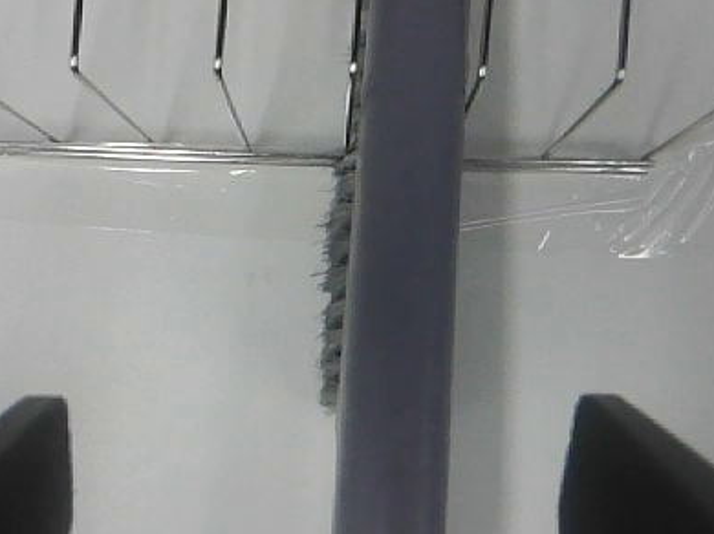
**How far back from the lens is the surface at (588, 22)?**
34.9 centimetres.

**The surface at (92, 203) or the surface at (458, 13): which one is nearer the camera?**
The surface at (458, 13).

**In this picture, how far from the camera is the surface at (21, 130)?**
34.9 centimetres.

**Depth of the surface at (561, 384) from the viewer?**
34.9 centimetres.

